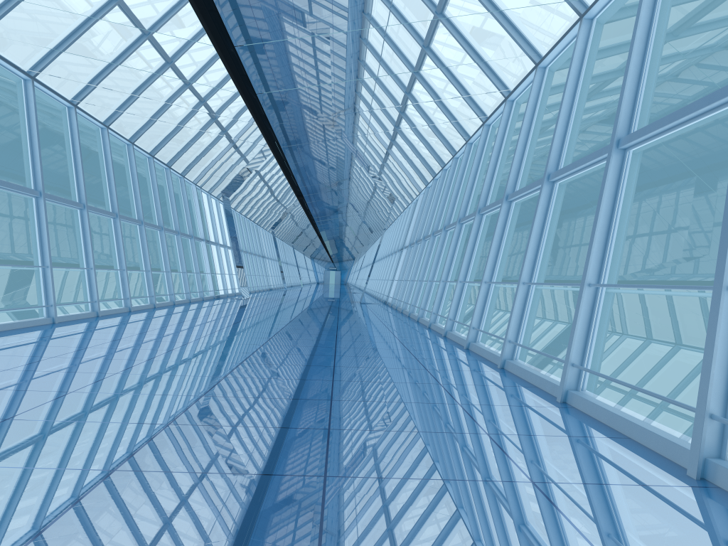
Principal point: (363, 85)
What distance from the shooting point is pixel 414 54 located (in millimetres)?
8653

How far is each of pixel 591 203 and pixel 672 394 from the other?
10740 mm

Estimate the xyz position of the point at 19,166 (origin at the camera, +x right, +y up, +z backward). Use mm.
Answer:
(-19303, -4515, -33731)

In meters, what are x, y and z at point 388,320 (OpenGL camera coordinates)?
(0.59, -5.68, -14.55)

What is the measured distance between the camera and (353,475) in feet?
9.61

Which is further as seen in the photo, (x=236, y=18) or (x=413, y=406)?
(x=236, y=18)

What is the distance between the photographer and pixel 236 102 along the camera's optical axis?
9779 mm

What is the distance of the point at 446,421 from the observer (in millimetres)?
4137

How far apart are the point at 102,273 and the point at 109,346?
77.9 feet

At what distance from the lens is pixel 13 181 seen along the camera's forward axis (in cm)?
3316

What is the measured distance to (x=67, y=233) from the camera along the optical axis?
99.0 ft

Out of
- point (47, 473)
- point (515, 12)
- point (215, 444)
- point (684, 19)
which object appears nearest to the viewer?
point (47, 473)

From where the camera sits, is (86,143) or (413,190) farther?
(86,143)

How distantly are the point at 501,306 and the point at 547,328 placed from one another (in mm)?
4003

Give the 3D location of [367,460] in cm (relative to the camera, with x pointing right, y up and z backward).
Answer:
(2, -199, -319)

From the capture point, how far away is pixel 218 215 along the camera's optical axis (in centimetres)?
2533

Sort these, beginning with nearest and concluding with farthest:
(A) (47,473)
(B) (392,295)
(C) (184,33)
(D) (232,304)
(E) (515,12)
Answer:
(A) (47,473) < (C) (184,33) < (E) (515,12) < (D) (232,304) < (B) (392,295)

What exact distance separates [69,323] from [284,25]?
295 inches

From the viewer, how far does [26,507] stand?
2.39 m

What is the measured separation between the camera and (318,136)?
41.1 ft

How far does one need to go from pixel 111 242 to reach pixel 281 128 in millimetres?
22451

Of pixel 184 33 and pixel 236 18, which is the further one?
pixel 184 33

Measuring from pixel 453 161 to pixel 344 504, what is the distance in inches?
608
